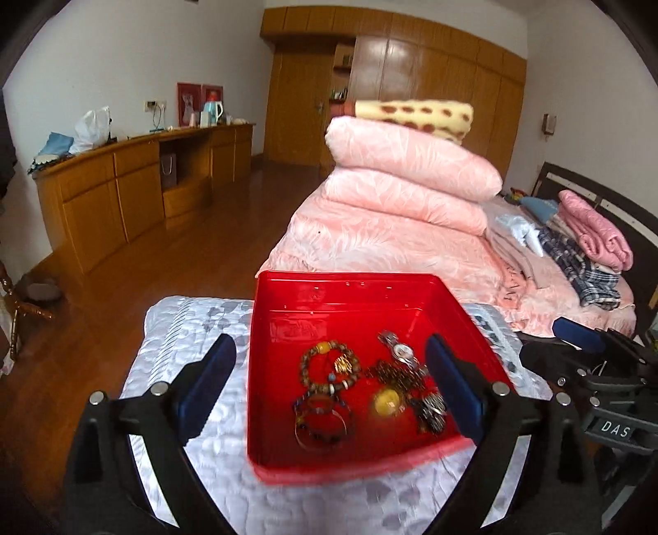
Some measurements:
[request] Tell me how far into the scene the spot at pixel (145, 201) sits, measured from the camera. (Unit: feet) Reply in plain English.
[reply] The z-distance from the camera to the spot at pixel (145, 201) is 4.0 feet.
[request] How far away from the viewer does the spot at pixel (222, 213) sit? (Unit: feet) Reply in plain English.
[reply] From the lens, the spot at pixel (222, 213) is about 5.7 feet away.
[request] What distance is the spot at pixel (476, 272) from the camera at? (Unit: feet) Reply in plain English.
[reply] The distance from the camera to the spot at pixel (476, 272) comes out to 2.2 feet.
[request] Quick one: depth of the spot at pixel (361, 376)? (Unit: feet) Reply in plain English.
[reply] The spot at pixel (361, 376) lies at roughly 0.9 feet from the camera.
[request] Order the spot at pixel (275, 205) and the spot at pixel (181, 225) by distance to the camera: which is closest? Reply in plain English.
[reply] In the comparison between the spot at pixel (275, 205) and the spot at pixel (181, 225), the closer to the camera is the spot at pixel (181, 225).
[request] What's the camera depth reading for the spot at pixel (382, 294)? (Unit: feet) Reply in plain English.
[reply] The spot at pixel (382, 294) lies at roughly 1.1 feet from the camera.
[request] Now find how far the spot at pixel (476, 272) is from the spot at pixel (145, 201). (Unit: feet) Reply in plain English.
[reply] The distance of the spot at pixel (145, 201) from the spot at pixel (476, 272) is about 5.7 feet.
